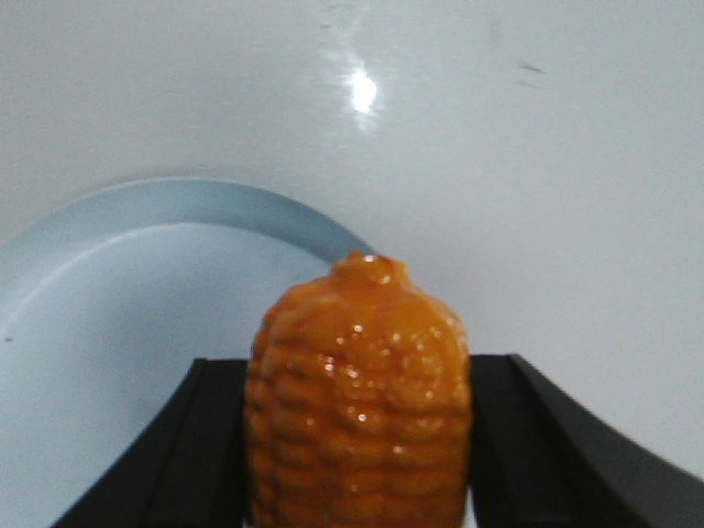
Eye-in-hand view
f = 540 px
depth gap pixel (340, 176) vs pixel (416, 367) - 13.0 centimeters
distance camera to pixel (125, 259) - 19.9 centimeters
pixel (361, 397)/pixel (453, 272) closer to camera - pixel (361, 397)
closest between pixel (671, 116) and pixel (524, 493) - pixel (524, 493)
